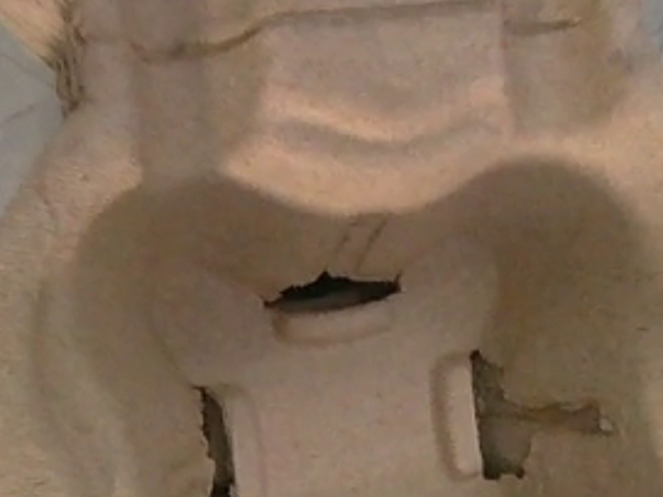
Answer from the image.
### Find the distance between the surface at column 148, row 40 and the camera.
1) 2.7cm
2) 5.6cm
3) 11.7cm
3

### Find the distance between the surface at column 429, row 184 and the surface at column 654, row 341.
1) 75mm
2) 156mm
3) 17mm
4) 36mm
4

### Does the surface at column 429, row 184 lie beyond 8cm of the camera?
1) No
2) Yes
2

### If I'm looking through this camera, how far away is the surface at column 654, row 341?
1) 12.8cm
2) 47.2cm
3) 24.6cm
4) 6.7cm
1

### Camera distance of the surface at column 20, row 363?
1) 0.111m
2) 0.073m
1

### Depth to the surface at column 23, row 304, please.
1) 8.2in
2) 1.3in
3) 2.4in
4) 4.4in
4

